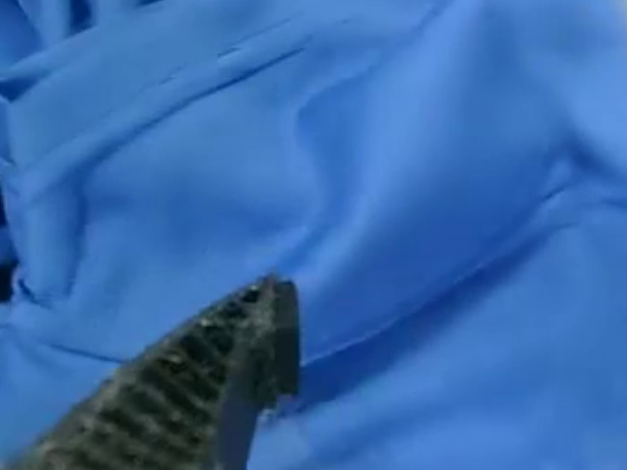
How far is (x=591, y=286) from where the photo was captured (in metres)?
0.191

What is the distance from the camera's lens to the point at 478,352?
19.3 cm

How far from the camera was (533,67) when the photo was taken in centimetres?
18.3

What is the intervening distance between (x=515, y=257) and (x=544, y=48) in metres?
0.048

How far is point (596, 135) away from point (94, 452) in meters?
0.134

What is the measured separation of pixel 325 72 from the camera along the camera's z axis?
17.0cm

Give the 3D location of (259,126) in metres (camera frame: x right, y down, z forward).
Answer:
(-0.011, -0.022, 0.167)

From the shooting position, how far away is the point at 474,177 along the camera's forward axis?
0.580ft

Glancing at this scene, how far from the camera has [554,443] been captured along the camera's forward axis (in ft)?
0.638

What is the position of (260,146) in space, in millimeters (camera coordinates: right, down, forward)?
(-10, -18, 166)

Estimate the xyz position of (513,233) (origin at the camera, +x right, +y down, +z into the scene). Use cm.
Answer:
(4.5, 0.0, 18.8)

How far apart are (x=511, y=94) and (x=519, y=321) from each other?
2.06 inches

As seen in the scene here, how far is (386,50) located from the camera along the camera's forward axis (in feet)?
0.567

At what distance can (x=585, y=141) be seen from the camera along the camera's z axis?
186 millimetres

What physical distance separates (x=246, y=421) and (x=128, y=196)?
63mm

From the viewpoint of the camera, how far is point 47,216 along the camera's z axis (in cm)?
15.7

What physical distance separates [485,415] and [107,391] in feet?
0.372

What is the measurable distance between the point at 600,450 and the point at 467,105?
86 millimetres
